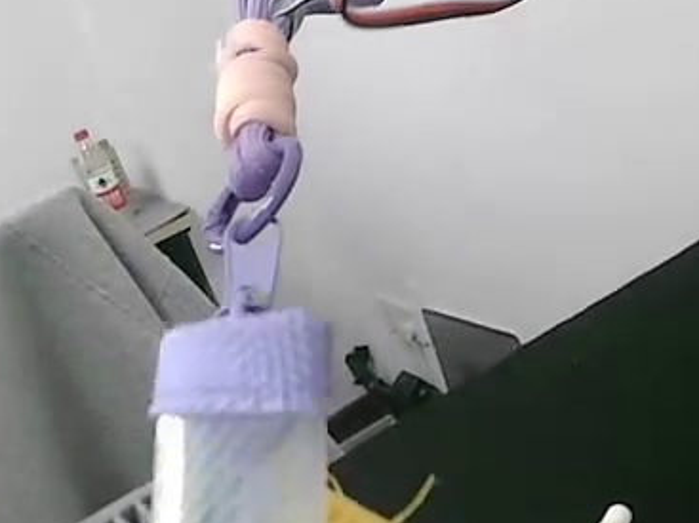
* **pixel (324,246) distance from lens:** 2.0 meters
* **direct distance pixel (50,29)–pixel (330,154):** 0.7 meters
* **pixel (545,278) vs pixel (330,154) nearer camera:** pixel (545,278)
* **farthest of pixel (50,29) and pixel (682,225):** pixel (50,29)
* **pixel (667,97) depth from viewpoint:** 1.1 meters
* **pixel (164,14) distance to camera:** 1.9 meters
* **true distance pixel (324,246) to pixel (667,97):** 1.0 meters
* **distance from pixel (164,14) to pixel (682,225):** 1.2 meters
